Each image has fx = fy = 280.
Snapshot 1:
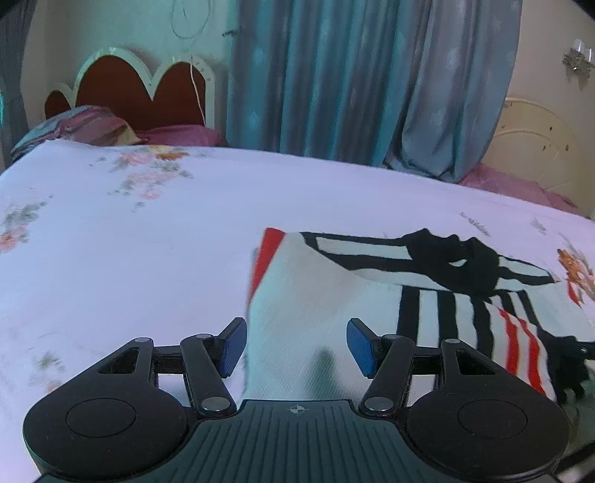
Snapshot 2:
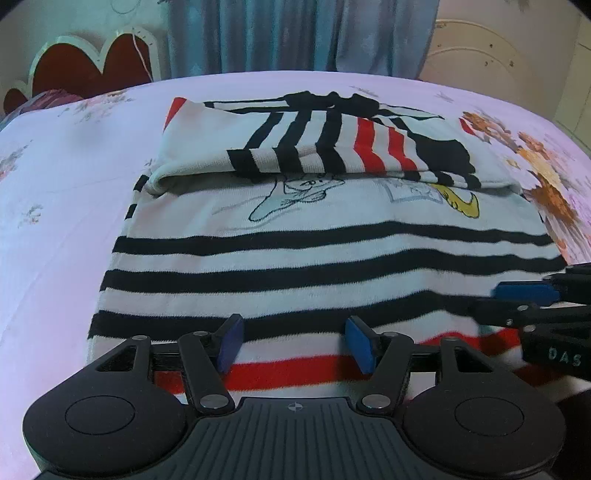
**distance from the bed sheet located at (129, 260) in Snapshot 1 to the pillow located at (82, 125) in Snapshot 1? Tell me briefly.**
It's about 119.5 cm.

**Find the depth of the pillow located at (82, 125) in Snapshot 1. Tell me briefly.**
The camera is 87.8 cm from the pillow located at (82, 125) in Snapshot 1.

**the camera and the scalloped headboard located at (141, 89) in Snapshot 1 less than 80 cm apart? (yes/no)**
no

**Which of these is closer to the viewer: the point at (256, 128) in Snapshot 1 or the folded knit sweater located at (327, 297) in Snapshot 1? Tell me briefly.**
The folded knit sweater located at (327, 297) in Snapshot 1, by the look of it.

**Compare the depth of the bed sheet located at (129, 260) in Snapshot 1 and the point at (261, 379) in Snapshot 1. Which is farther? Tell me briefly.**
The more distant is the bed sheet located at (129, 260) in Snapshot 1.

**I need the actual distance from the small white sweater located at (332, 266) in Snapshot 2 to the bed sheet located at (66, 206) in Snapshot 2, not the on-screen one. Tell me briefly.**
About 27.6 cm, straight-line.

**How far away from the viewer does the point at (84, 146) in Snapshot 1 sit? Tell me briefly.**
Estimated at 42.2 cm.

